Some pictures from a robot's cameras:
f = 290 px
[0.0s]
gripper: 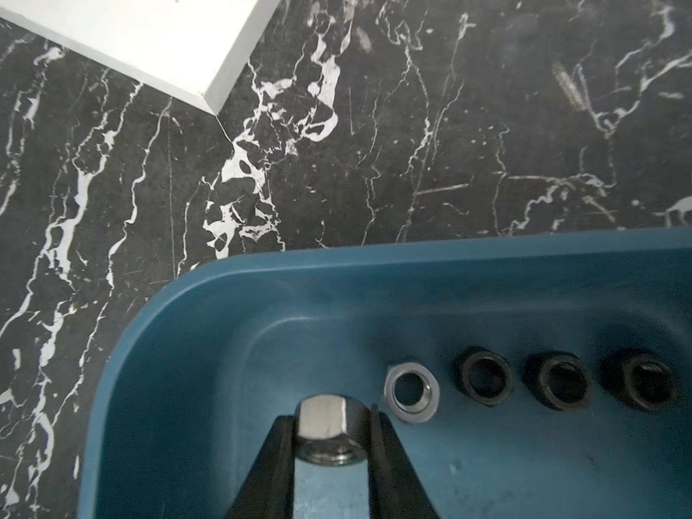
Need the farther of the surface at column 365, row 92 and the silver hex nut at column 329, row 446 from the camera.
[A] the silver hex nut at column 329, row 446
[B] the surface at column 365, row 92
[B] the surface at column 365, row 92
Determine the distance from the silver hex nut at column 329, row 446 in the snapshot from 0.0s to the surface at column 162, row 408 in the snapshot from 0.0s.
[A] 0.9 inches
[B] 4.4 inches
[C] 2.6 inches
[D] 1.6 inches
[C] 2.6 inches
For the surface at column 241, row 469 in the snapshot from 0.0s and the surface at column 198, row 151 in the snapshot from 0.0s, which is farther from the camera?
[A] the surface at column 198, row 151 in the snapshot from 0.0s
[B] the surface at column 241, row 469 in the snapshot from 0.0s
[A] the surface at column 198, row 151 in the snapshot from 0.0s
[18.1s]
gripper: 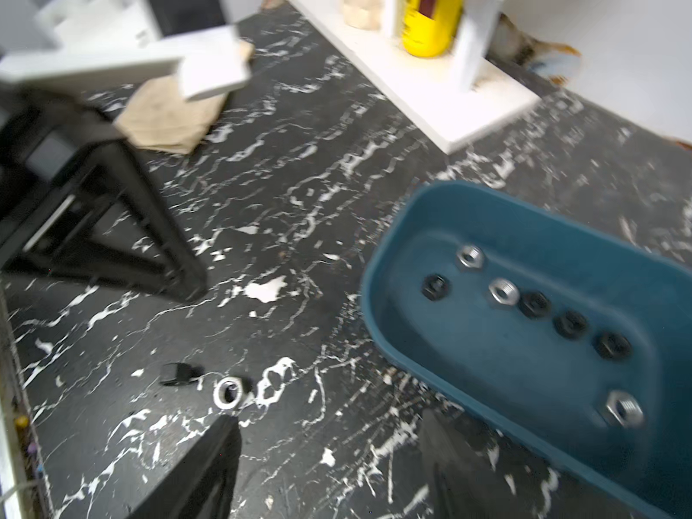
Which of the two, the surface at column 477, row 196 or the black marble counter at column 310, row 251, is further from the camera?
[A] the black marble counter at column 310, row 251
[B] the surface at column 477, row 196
[A] the black marble counter at column 310, row 251
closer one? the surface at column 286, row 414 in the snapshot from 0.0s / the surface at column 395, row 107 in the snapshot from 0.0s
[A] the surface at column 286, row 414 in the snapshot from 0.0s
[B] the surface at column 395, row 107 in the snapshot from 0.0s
[A] the surface at column 286, row 414 in the snapshot from 0.0s
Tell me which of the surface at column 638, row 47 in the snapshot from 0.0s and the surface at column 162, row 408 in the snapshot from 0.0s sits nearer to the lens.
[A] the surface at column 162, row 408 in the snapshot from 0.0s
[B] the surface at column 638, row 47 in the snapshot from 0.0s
[A] the surface at column 162, row 408 in the snapshot from 0.0s
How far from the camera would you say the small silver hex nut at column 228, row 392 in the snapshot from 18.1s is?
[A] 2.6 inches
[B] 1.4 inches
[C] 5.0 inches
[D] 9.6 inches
[D] 9.6 inches
